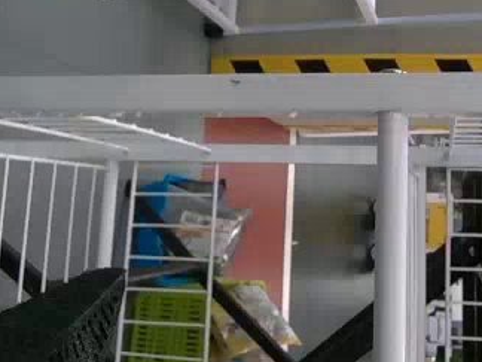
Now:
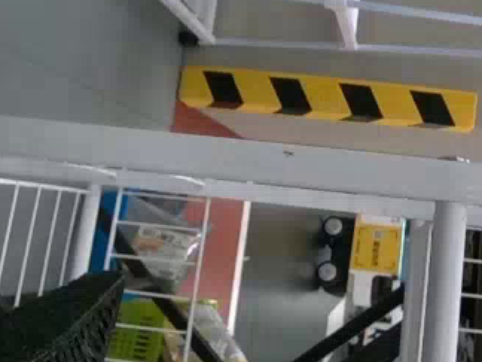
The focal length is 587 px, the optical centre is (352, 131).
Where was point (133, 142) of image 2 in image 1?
[98, 88]
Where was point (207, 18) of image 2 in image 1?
[229, 8]
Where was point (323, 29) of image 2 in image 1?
[343, 6]
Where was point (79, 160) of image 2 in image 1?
[53, 110]
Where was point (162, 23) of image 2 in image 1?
[187, 18]
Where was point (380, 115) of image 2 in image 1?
hidden
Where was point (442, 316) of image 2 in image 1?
[388, 219]
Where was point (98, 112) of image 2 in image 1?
hidden
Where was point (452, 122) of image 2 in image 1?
hidden
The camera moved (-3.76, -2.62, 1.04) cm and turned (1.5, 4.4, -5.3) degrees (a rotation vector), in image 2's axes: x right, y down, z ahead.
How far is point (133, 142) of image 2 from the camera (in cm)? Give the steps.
Match in image 1: (98, 88)
Lens distortion: small
Corrected for the turn = (98, 88) rotated by (-1.5, -4.4, 5.3) degrees = (48, 76)
Parallax in x = 48 - 133 = -85 px
Pixels from centre = 48 - 352 = -304 px
Depth = (focal length * move right - pixels from centre * move ahead) / parallax = (587 * (-3.76) - (-304) * 1.04) / (-85) = (-2207.12 - (-316.16)) / (-85) = -1890.96 / (-85) = 22.2 cm
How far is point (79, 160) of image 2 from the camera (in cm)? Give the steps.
Match in image 1: (53, 110)
Lens distortion: small
Corrected for the turn = (53, 110) rotated by (-1.5, -4.4, 5.3) degrees = (-3, 94)
Parallax in x = -3 - 79 = -82 px
Pixels from centre = -3 - 352 = -355 px
Depth = (focal length * move right - pixels from centre * move ahead) / parallax = (587 * (-3.76) - (-355) * 1.04) / (-82) = (-2207.12 - (-369.2)) / (-82) = -1837.92 / (-82) = 22.4 cm
